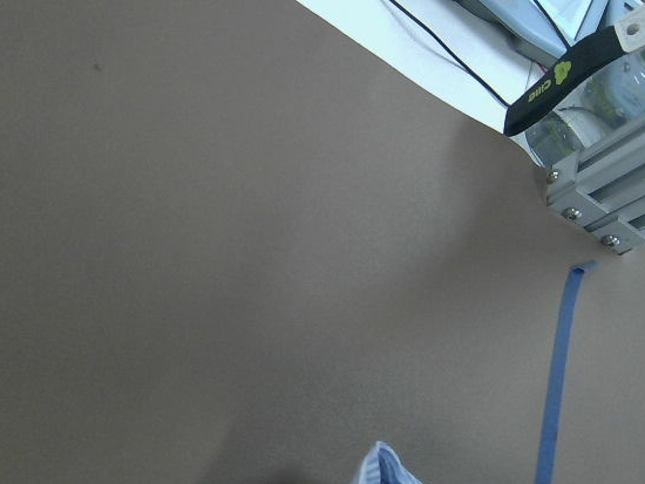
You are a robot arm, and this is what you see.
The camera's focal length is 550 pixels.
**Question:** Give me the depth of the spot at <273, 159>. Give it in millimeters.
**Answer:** The spot at <273, 159> sits about 267 mm away.

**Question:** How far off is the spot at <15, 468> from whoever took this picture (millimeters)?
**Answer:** About 176 mm from the camera.

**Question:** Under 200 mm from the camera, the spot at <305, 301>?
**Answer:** no

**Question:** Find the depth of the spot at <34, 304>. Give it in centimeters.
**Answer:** 19.8 cm.

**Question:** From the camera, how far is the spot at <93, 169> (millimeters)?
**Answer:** 227 mm or so.

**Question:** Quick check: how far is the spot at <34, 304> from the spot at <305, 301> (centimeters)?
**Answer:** approx 10.7 cm

